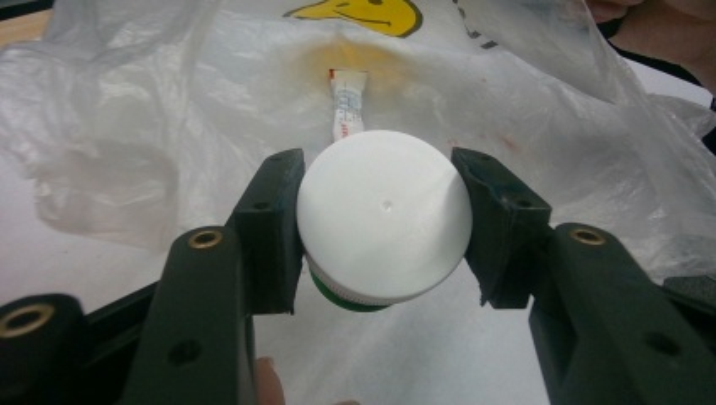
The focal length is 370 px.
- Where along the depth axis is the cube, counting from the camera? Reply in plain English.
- I can't see the cube here.
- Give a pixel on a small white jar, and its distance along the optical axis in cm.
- <384, 223>, 9.2 cm
